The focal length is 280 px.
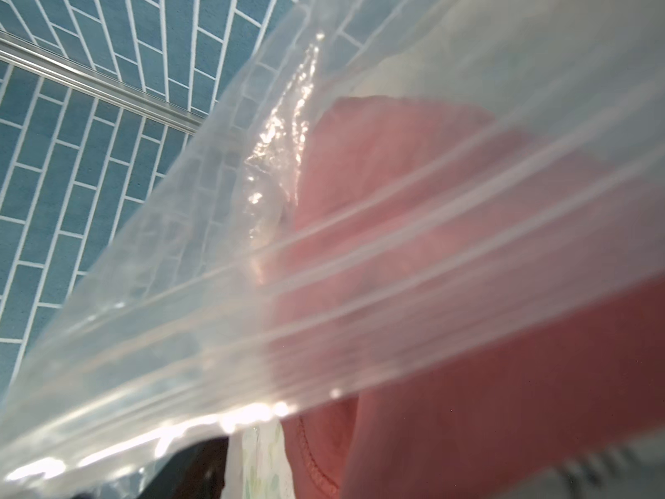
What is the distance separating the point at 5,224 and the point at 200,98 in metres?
0.397

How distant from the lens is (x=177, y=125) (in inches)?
23.68

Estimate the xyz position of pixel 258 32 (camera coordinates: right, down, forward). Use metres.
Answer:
(-0.102, -0.275, 0.385)

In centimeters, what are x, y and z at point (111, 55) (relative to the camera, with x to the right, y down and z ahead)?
(-38.1, -31.1, 47.6)

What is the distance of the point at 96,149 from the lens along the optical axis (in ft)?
1.772

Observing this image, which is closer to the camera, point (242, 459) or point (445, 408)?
point (445, 408)

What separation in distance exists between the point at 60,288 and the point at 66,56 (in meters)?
0.394

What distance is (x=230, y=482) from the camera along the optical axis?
1.581 ft

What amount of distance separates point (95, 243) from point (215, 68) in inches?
15.19

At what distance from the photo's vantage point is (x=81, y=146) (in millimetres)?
530

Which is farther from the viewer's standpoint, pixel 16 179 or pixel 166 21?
pixel 16 179

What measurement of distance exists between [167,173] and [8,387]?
444mm

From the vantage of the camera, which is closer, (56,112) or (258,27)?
(258,27)

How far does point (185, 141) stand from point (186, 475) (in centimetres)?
68.5

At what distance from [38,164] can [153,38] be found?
0.314m

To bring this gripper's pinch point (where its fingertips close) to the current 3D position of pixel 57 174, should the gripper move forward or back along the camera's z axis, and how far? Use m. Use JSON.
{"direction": "forward", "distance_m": 0.414}

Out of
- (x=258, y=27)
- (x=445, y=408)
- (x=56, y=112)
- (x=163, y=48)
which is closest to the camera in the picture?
(x=445, y=408)

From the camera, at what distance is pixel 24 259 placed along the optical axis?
476 millimetres

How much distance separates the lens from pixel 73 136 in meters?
0.524

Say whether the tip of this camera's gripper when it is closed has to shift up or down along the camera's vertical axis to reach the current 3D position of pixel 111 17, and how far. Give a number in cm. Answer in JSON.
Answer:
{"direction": "up", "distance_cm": 36.6}

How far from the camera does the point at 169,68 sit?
48.4 cm

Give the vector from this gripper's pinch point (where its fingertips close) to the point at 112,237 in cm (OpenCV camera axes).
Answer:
(-43.8, -7.4, 45.1)

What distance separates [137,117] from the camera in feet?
1.893

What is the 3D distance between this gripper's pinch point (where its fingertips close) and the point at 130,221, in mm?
596

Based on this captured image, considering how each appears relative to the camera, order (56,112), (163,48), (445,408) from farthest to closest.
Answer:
(56,112) > (163,48) > (445,408)

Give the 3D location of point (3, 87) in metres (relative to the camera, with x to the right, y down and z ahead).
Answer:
(-0.580, -0.265, 0.480)

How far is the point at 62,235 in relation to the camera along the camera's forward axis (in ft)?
1.661
